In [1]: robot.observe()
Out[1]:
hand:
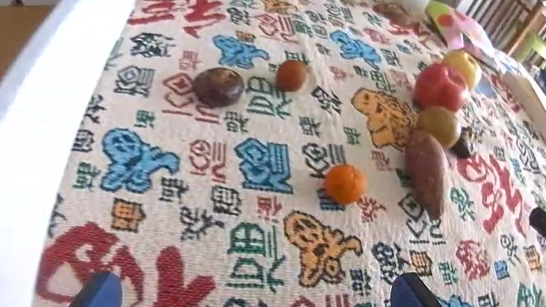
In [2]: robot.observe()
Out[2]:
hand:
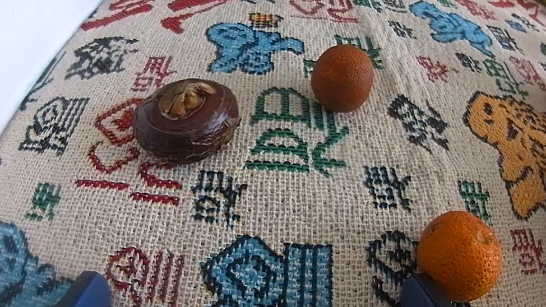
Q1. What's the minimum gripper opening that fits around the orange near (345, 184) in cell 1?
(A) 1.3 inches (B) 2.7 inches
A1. A

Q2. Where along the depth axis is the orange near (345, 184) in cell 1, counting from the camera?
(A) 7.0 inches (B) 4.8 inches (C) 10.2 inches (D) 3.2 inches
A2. C

